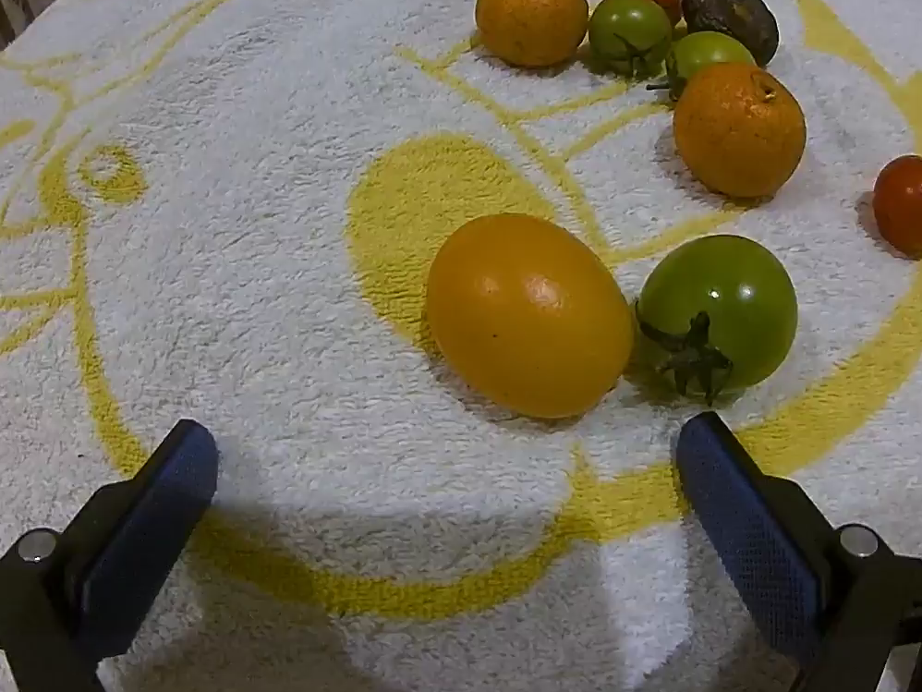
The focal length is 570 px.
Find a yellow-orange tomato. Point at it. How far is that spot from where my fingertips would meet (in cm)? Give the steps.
Where the fingertips would meet: pixel (443, 411), depth: about 13.1 cm
Yellow-orange tomato: pixel (525, 312), depth: about 9.5 cm
Ahead = object depth - fingertip depth = 9.5 - 13.1 = -3.6 cm
Right of the fingertips: about 1.4 cm
Down from the fingertips: about -2.6 cm
Distance = sqrt(ahead^2 + right^2 + down^2) = sqrt((-3.6)^2 + 1.4^2 + (-2.6)^2) = 4.7 cm
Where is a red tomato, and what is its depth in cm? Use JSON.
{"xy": [915, 212], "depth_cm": 11.8}
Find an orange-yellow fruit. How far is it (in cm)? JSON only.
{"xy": [530, 7], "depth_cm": 16.9}
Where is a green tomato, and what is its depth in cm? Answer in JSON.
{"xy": [715, 312], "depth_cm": 9.4}
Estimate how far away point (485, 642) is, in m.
0.087
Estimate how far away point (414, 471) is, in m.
0.107
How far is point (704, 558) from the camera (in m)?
0.092
